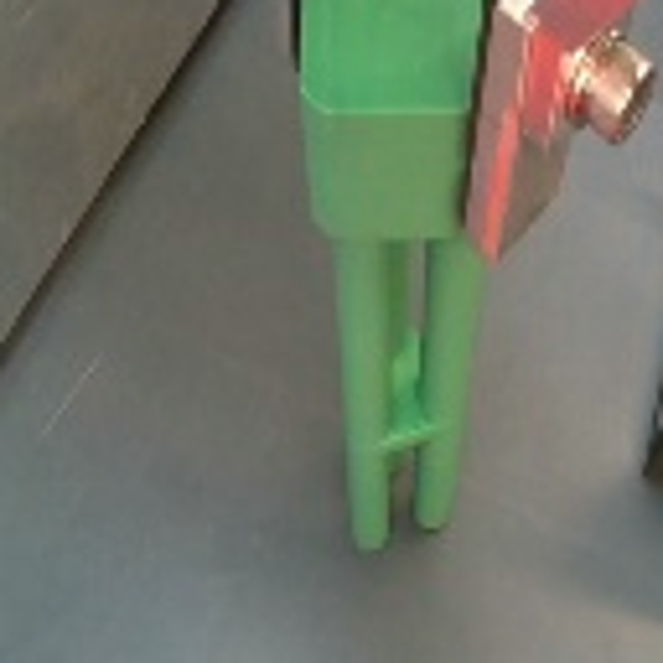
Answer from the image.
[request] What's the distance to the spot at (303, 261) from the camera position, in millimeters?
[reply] 299 mm
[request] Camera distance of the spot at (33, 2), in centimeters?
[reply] 29.2 cm
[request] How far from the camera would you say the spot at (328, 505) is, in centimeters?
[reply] 26.0 cm
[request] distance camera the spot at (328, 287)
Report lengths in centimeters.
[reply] 29.3 cm
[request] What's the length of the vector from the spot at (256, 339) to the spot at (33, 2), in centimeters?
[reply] 12.3 cm
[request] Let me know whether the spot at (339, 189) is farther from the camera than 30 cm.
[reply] nope
